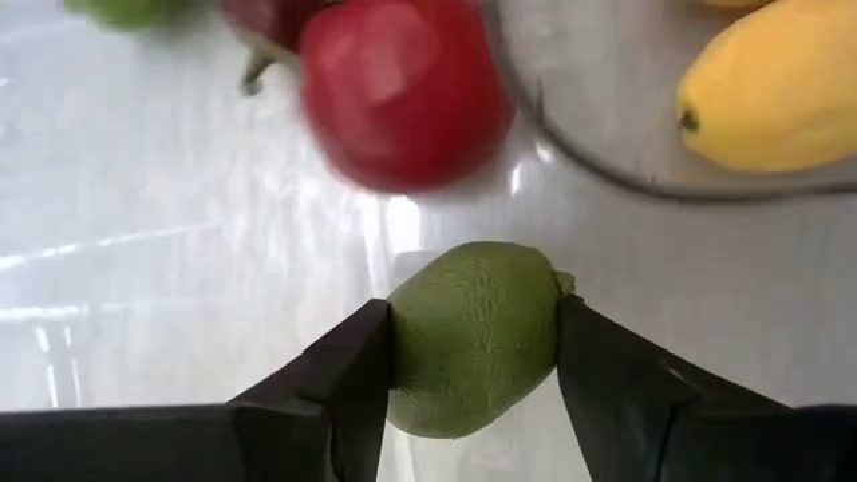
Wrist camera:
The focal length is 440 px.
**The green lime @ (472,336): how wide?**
The green lime @ (472,336) is approximately 3.7 cm in width.

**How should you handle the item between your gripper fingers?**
Hold it with a gentle, steady grip so it doesn't get squashed or slip out.

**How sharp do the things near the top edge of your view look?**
They look blurry.

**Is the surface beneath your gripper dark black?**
No, it's a pale, shiny grey-white.

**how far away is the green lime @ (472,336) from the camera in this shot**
The distance between the lens and the green lime @ (472,336) is 9.2 cm.

